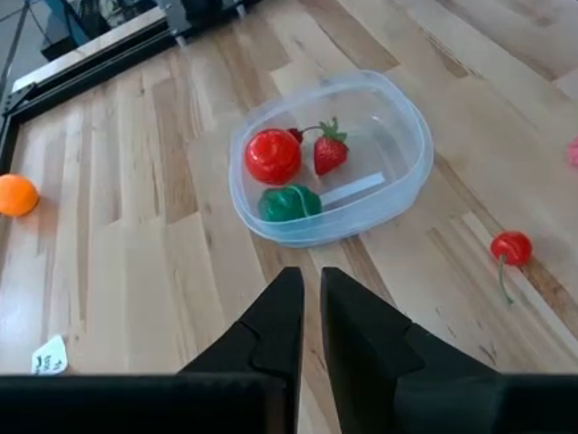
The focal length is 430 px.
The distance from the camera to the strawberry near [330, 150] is 39.4 centimetres.
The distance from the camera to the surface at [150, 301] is 38.9 centimetres.
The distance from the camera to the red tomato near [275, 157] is 39.6 centimetres.
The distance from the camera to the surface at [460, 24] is 48.0 centimetres.
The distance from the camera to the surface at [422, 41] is 48.2 centimetres.
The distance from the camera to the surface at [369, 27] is 53.5 centimetres.
